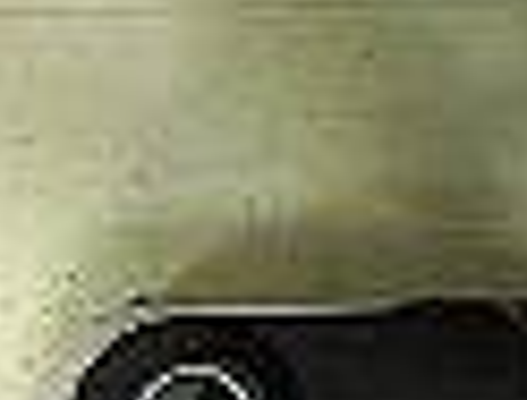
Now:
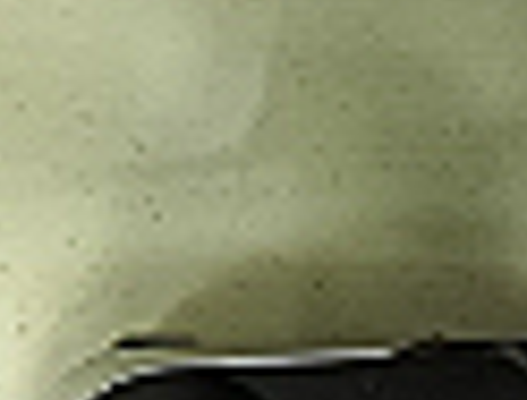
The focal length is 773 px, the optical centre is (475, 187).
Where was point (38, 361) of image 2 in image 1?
[52, 321]
